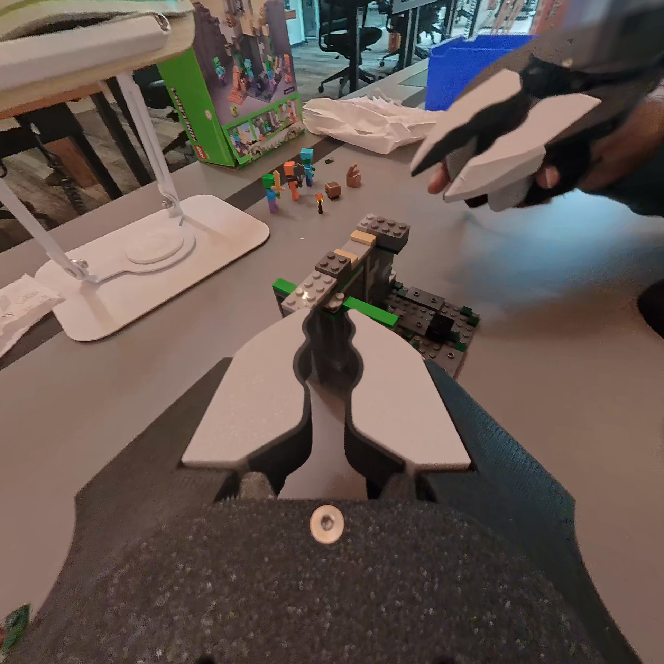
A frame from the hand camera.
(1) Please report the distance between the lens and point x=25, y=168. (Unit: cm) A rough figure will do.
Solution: around 230 cm
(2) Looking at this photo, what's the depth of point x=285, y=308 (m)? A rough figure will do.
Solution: around 0.15 m
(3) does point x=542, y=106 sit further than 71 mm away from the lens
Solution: yes
